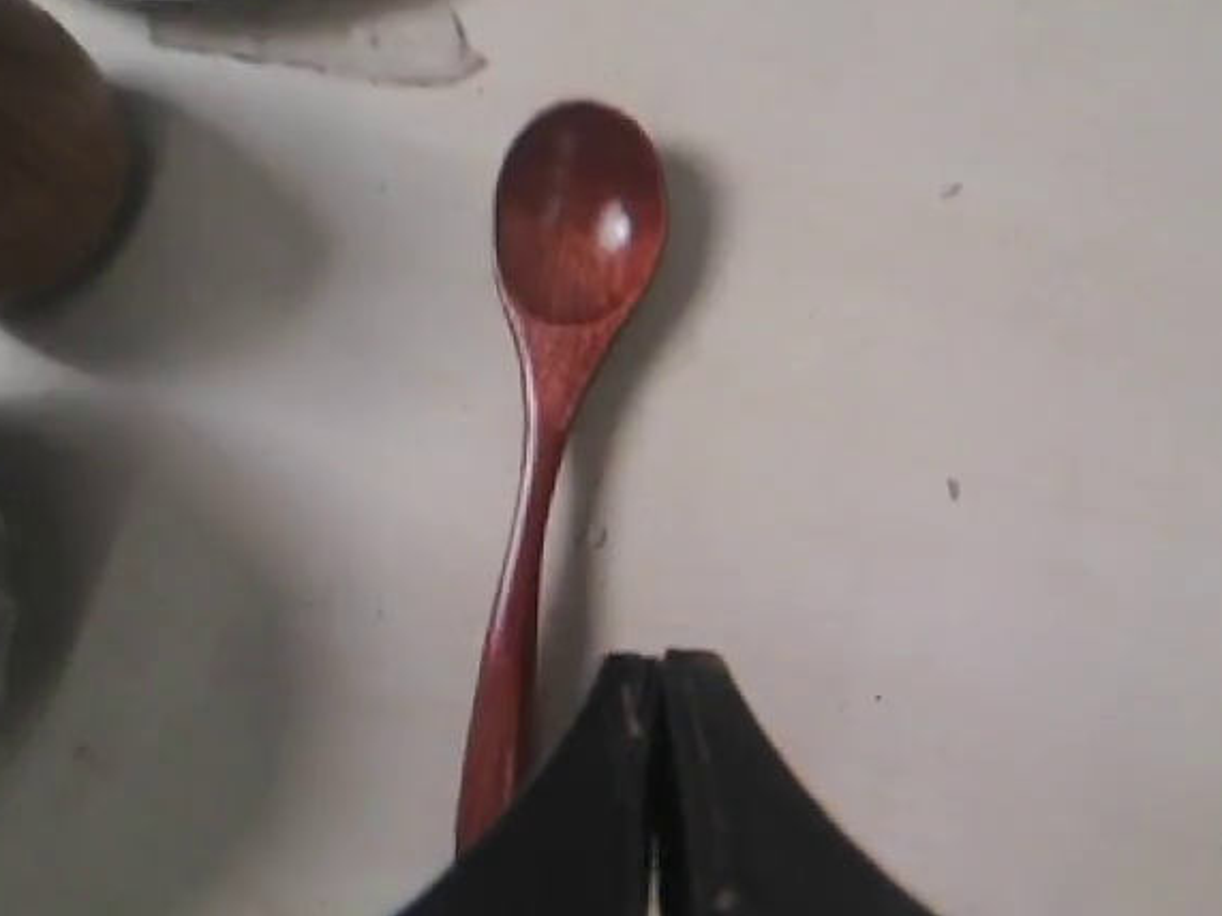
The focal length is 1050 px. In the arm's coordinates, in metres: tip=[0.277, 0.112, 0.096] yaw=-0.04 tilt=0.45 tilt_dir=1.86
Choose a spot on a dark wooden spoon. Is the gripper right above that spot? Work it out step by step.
Dark wooden spoon: pixel (578, 189)
Where the gripper would land: (730, 629)
Error right in the image ≈ -0.034 m
Error up in the image ≈ 0.093 m
Image right, in the arm's axes = (cos(yaw), sin(yaw)) = (cos(-0.04), sin(-0.04)) = (0.999, -0.040)
Image up, in the arm's axes = (-sin(yaw), cos(yaw)) = (0.040, 0.999)
Move = error right × image right + error up × image up = -0.034 × (0.999, -0.040) + 0.093 × (0.040, 0.999) = (-0.030, 0.094) m
Target = tip + move = (0.277, 0.112) + (-0.030, 0.094) = (0.247, 0.206) m
Distance to move = √((-0.030)² + 0.094²) = 0.099 m
Lined up (within 0.02 m)? 0.099 ≥ 0.02, so no
